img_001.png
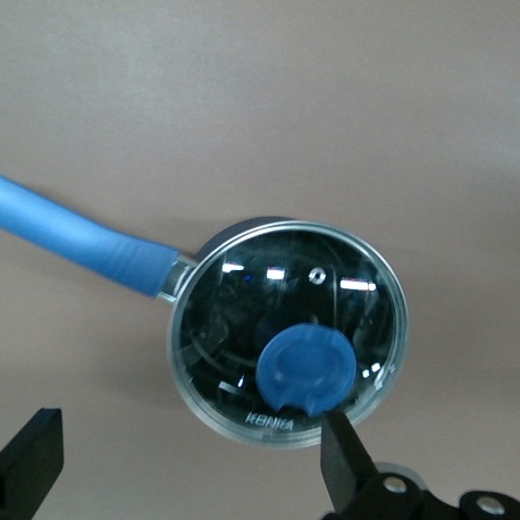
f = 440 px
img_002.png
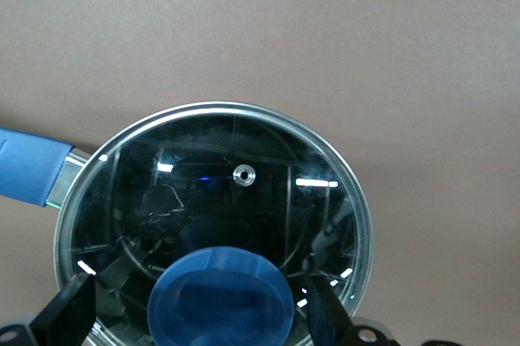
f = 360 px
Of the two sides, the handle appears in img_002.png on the left.
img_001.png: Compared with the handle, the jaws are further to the right in the image.
